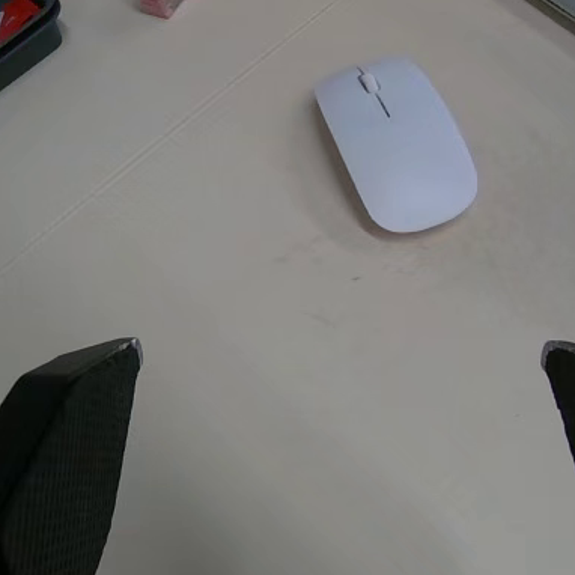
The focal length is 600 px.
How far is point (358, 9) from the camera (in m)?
0.349
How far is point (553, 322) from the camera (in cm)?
23.8
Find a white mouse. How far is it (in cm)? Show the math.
Position in the image: (393, 127)
Opposite edges: (348, 168), (454, 119)
Apparent span = sqrt((454 - 348)^2 + (168 - 119)^2) = 117 px
Physical span: about 5.3 cm
Distance from the camera = focal length * physical span / apparent span = 600 * 5.3 / 117 = 27.2 cm
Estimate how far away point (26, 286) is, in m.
0.308
